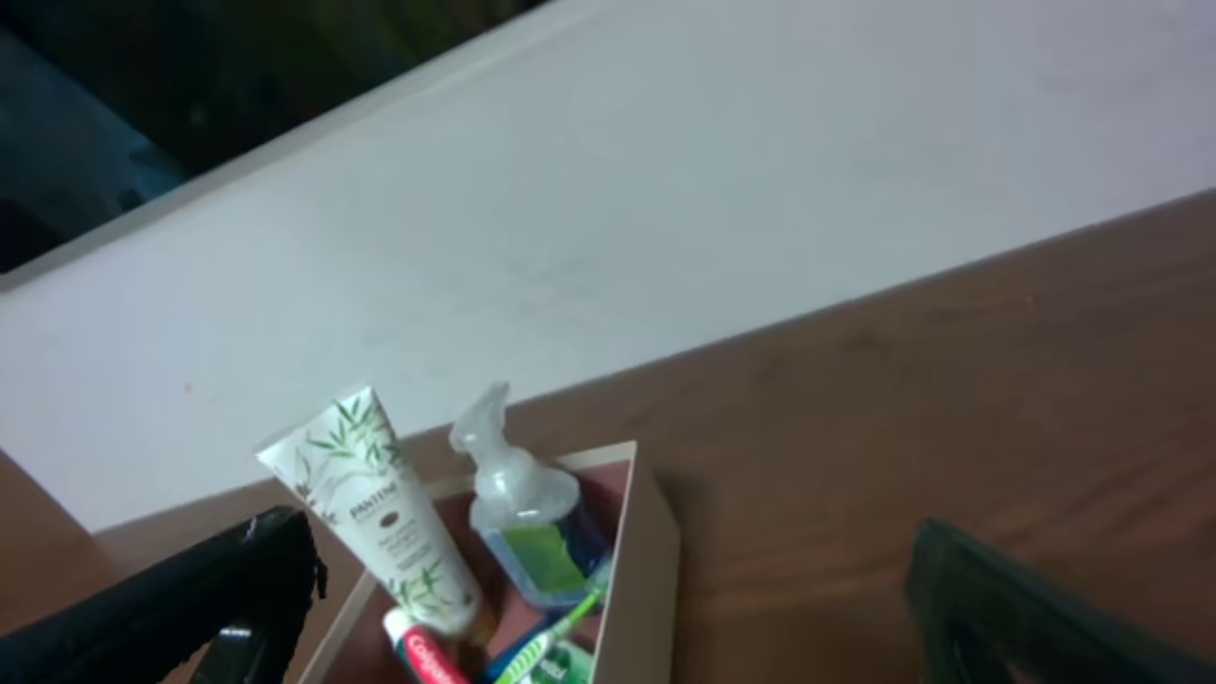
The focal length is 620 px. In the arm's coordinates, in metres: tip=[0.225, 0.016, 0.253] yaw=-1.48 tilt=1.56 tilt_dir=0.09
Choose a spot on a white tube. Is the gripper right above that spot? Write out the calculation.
White tube: at (339, 464)
Where the gripper would land: below the picture
Gap right in the picture ≈ -0.220 m
Gap up in the picture ≈ 0.242 m
Picture right, in the arm's axes = (cos(yaw), sin(yaw)) = (cos(-1.48), sin(-1.48)) = (0.091, -0.996)
Picture up, in the arm's axes = (-sin(yaw), cos(yaw)) = (0.996, 0.091)
Move = gap right × picture right + gap up × picture up = -0.220 × (0.091, -0.996) + 0.242 × (0.996, 0.091) = (0.221, 0.241) m
Goal = tip + move = (0.225, 0.016) + (0.221, 0.241) = (0.446, 0.257) m
Distance to move = √(0.221² + 0.241²) = 0.327 m
Lined up (within 0.02 m)? 0.327 ≥ 0.02, so no
